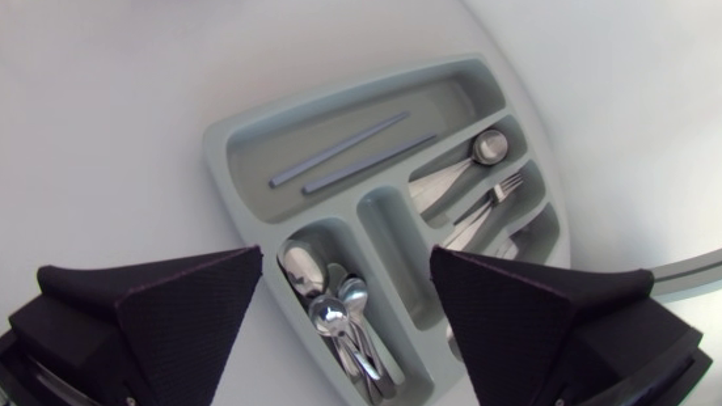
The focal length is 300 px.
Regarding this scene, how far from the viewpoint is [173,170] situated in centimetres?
19.1

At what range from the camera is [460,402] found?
28.2cm

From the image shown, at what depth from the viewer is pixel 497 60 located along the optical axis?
49.5 cm

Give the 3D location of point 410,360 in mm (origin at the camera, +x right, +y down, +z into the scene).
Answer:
(44, 140, 234)

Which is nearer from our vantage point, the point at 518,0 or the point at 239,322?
the point at 239,322

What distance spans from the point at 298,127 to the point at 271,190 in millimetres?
60

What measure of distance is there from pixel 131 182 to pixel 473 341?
228 millimetres

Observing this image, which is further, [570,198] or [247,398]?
[570,198]

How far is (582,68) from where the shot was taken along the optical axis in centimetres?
42.7

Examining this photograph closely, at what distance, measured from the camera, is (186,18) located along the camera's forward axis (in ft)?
0.691

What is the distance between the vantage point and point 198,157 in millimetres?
203

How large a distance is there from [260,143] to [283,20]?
0.499 feet

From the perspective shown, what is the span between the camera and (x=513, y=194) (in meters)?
0.375

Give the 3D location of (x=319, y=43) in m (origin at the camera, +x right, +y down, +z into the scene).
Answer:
(-0.044, -0.169, 0.282)

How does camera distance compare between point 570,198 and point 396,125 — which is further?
point 570,198

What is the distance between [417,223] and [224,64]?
21.7cm

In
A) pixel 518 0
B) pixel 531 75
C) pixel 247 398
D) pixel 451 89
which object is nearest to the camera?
pixel 247 398

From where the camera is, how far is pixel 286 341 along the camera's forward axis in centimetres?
20.9

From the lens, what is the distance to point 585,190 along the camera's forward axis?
0.570m

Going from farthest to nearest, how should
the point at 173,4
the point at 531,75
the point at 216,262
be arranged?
1. the point at 531,75
2. the point at 173,4
3. the point at 216,262

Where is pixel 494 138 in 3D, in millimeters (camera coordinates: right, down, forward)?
(178, -83, 360)

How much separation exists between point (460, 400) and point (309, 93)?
0.363 m

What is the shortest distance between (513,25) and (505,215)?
0.418m
